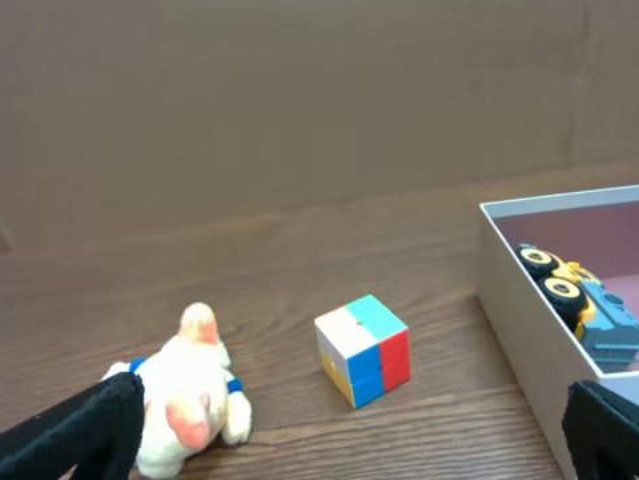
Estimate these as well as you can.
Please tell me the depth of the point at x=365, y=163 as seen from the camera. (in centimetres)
59.2 cm

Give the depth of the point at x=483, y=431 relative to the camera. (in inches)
10.4 in

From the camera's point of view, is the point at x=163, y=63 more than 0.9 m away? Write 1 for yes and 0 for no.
0

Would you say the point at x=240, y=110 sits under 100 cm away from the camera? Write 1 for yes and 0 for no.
1

